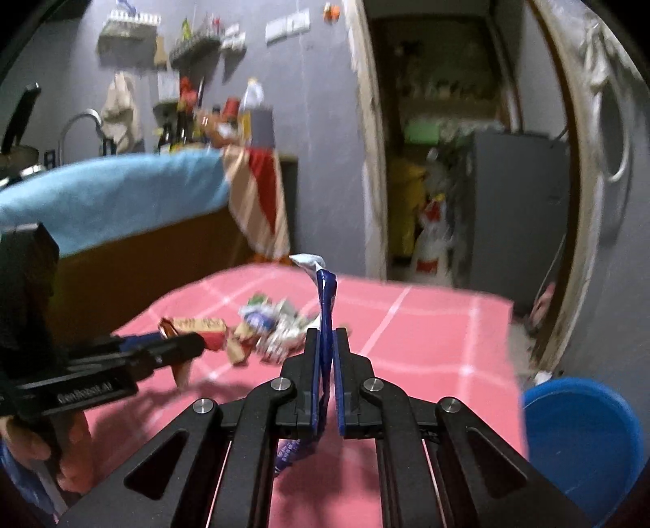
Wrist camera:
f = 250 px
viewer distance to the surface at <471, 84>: 121.3 cm
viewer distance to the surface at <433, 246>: 148.6 cm
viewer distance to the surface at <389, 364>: 21.9 cm
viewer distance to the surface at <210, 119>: 61.7 cm
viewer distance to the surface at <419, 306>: 30.7 cm
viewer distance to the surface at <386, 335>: 26.6 cm
